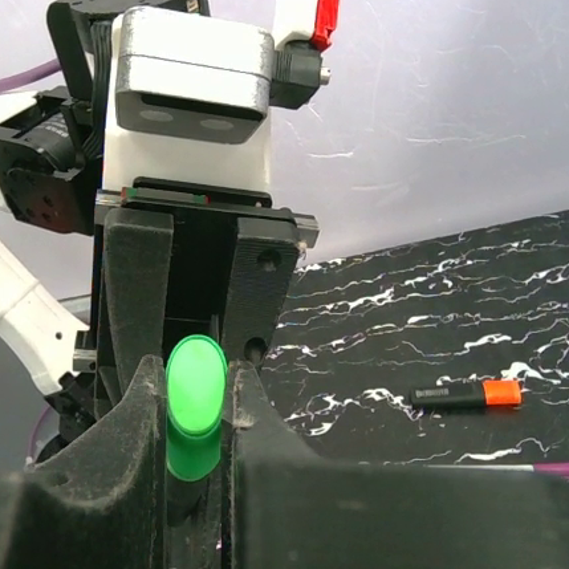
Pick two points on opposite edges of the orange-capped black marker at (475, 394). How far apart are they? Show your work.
Physical span ≈ 10.7 cm
Endpoints: (410, 399), (520, 392)
Span in the image = sqrt((520 - 410)^2 + (399 - 392)^2) = 110 px
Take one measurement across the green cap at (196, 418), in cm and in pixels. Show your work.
Physical span ≈ 3.2 cm
Endpoints: (196, 336), (196, 479)
Span in the image = 479 - 336 = 143 px
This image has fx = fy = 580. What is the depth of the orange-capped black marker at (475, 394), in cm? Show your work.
Distance = focal length * physical span / span in the image = 580 * 10.7 / 110 = 56.4 cm
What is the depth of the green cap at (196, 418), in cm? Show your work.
Distance = focal length * physical span / span in the image = 580 * 3.2 / 143 = 13.0 cm
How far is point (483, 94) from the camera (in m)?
0.717
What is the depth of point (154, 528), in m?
0.093
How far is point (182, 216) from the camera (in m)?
0.189
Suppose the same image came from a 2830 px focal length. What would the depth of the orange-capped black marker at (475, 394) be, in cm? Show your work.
Distance = focal length * physical span / span in the image = 2830 * 10.7 / 110 = 275.3 cm
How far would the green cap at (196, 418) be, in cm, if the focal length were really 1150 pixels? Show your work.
Distance = focal length * physical span / span in the image = 1150 * 3.2 / 143 = 25.7 cm
